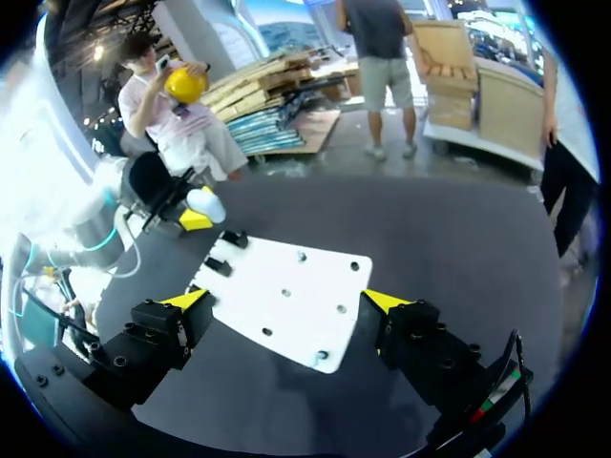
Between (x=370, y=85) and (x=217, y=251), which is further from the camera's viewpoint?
(x=370, y=85)

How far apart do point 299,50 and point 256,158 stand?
1318mm

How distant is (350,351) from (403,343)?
0.568 feet

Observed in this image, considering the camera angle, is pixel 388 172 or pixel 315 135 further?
pixel 315 135

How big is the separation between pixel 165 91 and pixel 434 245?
1122 millimetres

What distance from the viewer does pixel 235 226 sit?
0.42m

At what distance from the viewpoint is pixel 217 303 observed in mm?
300

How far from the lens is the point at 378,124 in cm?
132.5

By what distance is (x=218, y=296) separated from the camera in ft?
1.02

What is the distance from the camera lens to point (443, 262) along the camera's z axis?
0.688 ft

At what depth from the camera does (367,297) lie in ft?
0.32

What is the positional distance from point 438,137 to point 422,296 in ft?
4.81

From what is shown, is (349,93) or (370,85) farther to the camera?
(349,93)

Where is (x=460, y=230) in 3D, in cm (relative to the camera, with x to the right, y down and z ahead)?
(24.4, 1.1, 22.2)

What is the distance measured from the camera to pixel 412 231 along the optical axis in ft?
0.85

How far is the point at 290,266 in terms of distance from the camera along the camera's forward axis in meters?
0.30

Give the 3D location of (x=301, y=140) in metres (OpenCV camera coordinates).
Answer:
(0.069, -0.781, 1.816)

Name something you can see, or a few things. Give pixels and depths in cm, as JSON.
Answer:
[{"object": "white board", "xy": [305, 272], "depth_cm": 28.2}, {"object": "earbud case", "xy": [205, 202], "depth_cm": 23.5}, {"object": "stands", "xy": [234, 239], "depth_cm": 35.6}]
